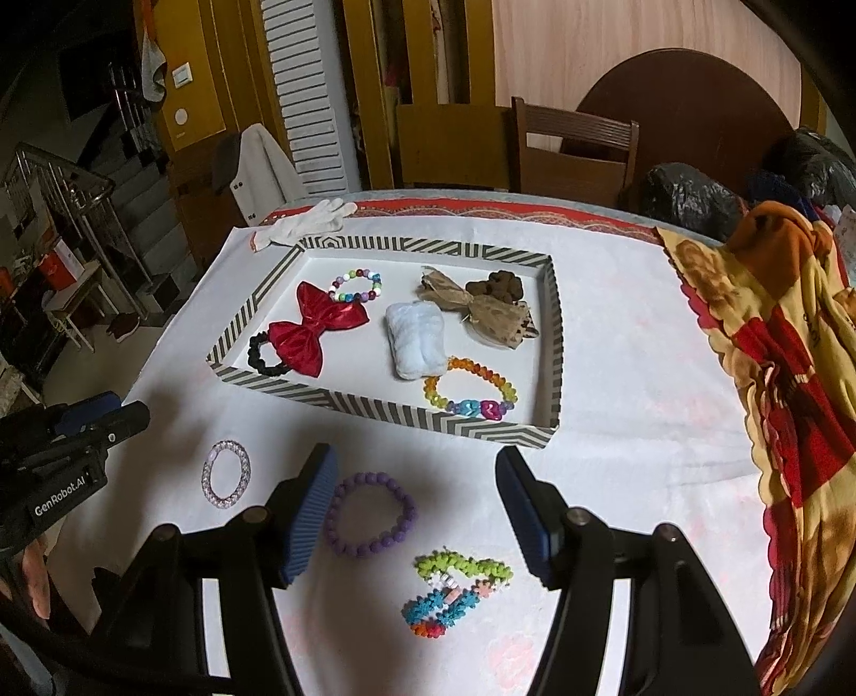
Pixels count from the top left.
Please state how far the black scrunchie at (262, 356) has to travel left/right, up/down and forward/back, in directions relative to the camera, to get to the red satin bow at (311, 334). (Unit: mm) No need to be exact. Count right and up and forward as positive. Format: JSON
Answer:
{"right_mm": 61, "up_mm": 21, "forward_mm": -14}
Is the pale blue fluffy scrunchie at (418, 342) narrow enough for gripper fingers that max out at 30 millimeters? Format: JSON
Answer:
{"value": false}
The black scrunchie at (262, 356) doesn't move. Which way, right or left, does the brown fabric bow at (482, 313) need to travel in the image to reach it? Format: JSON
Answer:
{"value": "left"}
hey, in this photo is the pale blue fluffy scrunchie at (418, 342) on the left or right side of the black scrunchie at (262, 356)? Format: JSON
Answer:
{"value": "right"}
